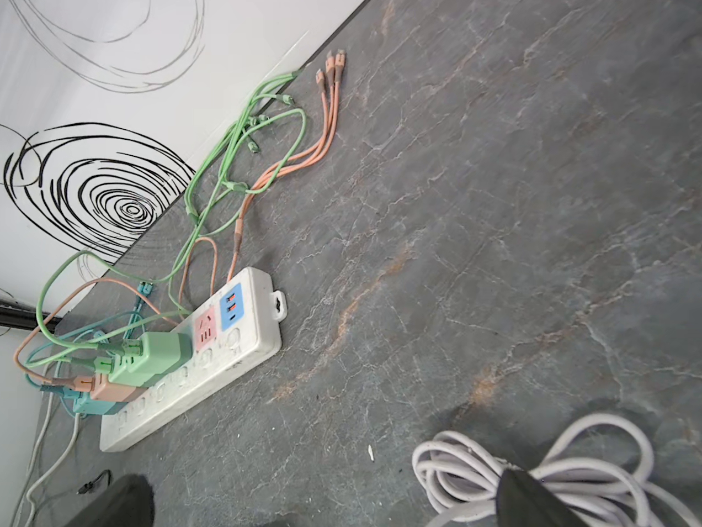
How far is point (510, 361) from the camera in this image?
214 millimetres

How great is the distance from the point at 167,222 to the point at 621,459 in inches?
22.53

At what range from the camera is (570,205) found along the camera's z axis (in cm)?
21.9

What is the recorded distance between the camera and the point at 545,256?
21.9 centimetres

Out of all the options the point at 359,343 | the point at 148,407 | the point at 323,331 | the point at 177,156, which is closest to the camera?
the point at 359,343

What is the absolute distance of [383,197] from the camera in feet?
1.00

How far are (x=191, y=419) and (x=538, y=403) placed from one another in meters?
0.33

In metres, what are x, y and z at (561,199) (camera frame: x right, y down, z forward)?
(0.119, -0.033, 0.223)

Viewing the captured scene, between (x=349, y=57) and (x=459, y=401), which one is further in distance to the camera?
(x=349, y=57)

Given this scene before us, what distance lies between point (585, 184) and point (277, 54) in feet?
1.25

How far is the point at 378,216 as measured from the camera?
11.90 inches

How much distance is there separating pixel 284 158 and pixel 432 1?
0.19 metres

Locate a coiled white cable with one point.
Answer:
(549,478)

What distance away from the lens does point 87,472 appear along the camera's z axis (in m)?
0.49

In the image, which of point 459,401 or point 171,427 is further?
point 171,427

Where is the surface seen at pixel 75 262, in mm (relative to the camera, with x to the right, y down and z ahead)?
(-552, -1, 700)

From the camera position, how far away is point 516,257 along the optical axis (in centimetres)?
22.8

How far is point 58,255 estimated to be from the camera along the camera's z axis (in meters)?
0.68
